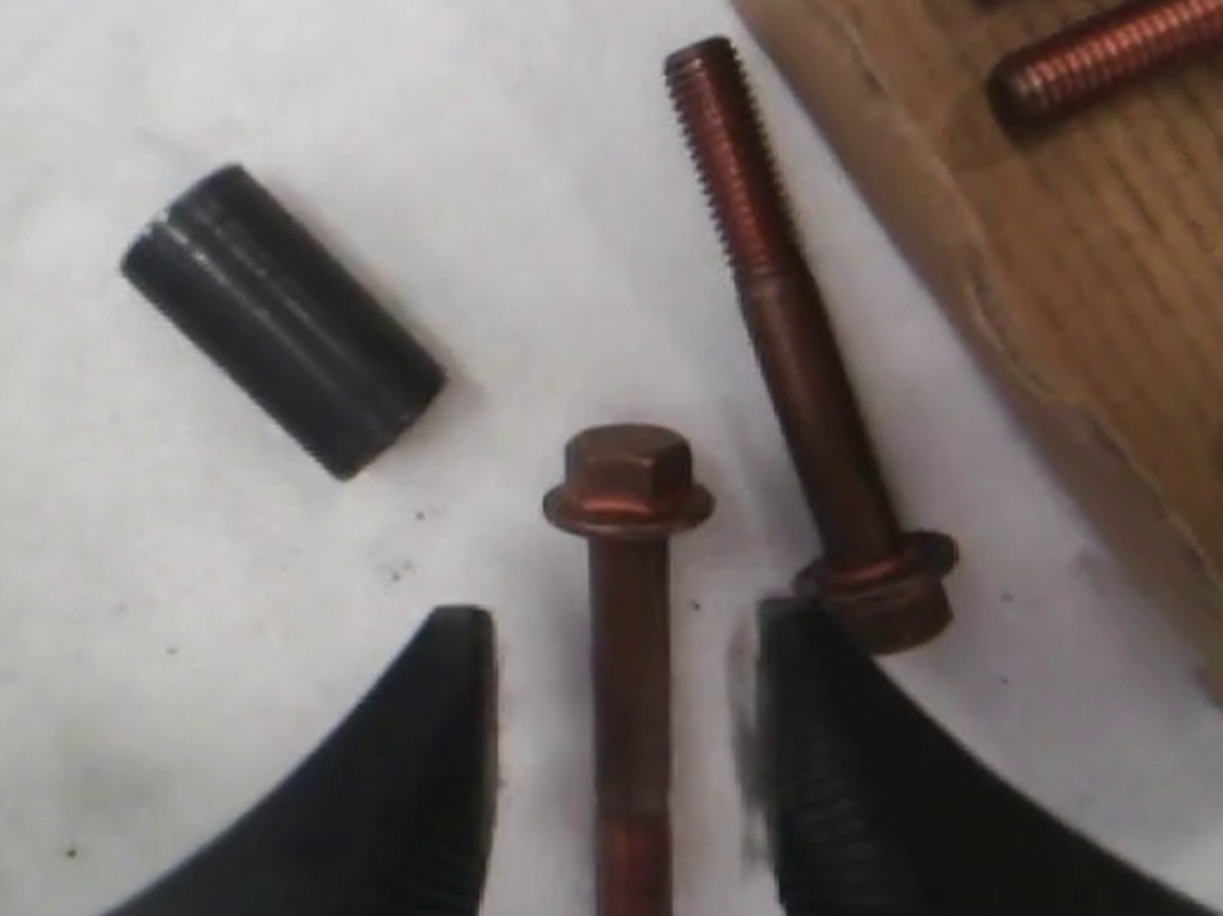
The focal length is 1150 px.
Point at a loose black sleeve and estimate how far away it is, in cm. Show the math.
Position in the image: (286, 322)
Edges: (169, 205), (399, 436)
Size in pixels = √((399 − 169)² + (436 − 205)²) = 326 px
Actual size ≈ 3.4 cm
Depth = focal length × actual size / size in pixels = 1150 × 3.4 / 326 = 12.0 cm
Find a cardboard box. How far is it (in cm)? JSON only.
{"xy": [1091, 249], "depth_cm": 14.5}
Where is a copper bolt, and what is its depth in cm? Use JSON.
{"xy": [626, 725], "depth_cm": 13.8}
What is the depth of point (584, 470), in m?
0.131
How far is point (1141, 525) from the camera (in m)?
0.130
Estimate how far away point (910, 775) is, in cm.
8.3
